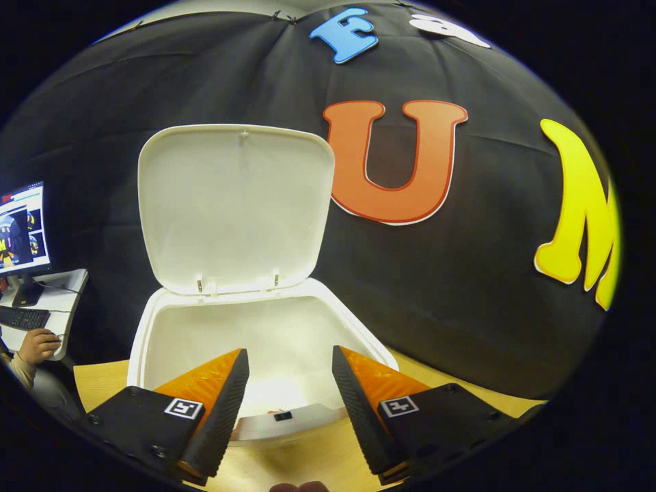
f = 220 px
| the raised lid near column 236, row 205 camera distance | 7.9 inches. |
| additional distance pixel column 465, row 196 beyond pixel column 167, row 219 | 5.4 inches. |
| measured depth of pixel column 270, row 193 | 8.4 inches. |
